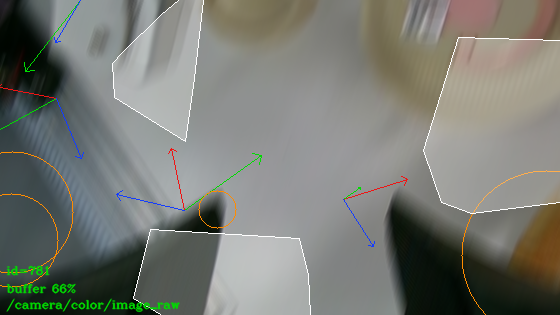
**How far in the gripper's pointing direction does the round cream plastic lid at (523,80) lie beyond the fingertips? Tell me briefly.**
Around 2.4 inches forward.

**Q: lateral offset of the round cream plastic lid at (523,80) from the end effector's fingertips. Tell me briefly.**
Looks like 4.0 inches to the right.

